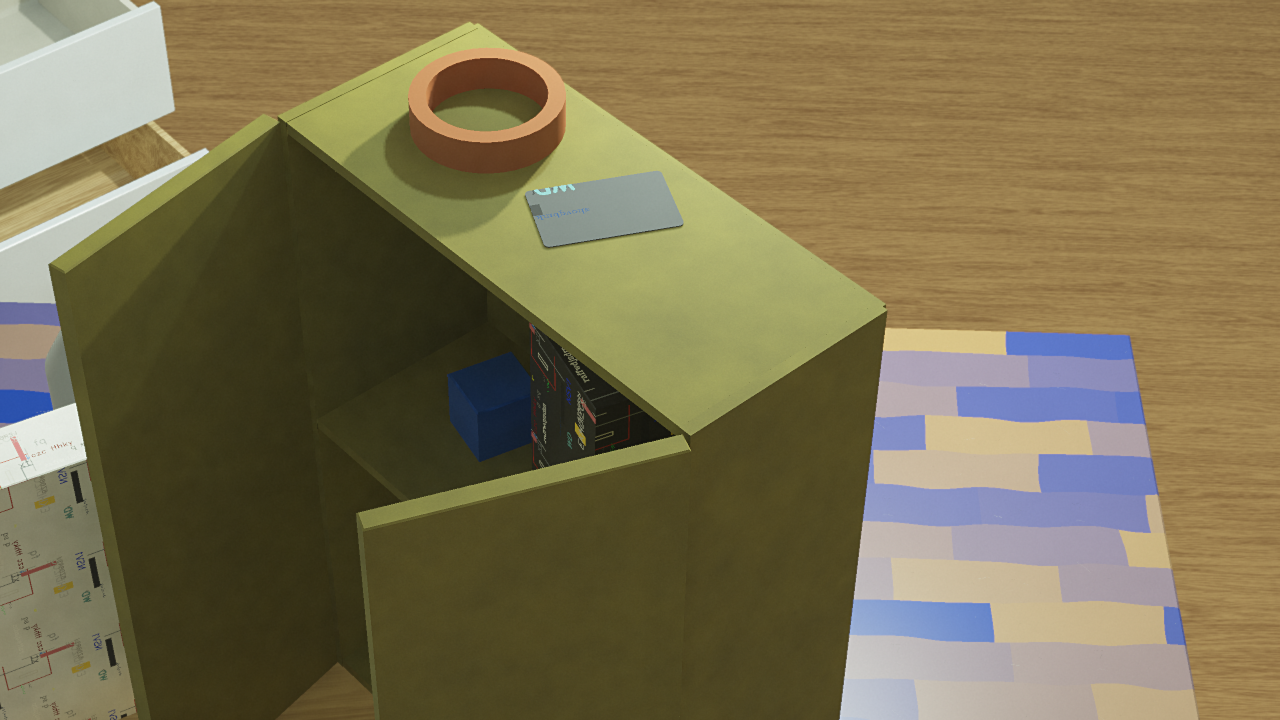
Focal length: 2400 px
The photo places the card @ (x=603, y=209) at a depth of 1.45 metres.
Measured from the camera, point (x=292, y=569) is 1.75 metres away.
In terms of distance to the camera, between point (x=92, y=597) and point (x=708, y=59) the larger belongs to point (x=708, y=59).
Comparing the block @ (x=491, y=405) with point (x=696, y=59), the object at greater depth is point (x=696, y=59).
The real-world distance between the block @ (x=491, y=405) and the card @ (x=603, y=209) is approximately 0.23 metres.
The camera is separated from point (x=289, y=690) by 1.82 metres.
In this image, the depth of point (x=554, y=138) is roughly 1.48 metres.
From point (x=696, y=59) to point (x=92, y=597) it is 2.29 metres.
